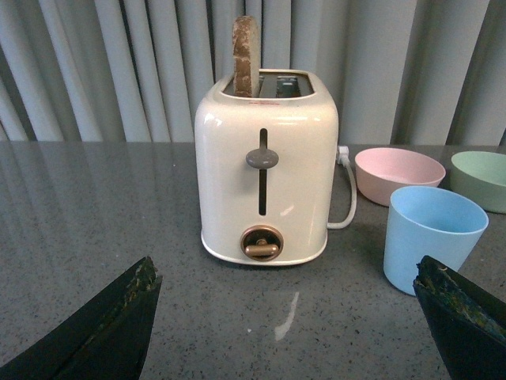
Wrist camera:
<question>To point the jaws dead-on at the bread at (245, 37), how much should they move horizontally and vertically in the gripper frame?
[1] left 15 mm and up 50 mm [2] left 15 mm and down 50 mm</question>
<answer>[1] left 15 mm and up 50 mm</answer>
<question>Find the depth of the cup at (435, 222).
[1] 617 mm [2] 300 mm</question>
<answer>[2] 300 mm</answer>
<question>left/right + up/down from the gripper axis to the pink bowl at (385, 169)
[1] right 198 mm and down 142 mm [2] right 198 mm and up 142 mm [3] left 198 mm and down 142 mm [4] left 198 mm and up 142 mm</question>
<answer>[1] right 198 mm and down 142 mm</answer>
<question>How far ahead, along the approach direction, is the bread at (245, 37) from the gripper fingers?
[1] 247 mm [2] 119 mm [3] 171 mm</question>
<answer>[1] 247 mm</answer>
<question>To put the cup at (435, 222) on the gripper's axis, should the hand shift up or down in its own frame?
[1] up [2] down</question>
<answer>[2] down</answer>
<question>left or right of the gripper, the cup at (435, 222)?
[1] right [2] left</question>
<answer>[1] right</answer>
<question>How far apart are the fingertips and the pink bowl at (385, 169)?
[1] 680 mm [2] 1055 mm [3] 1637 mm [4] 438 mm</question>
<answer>[4] 438 mm</answer>
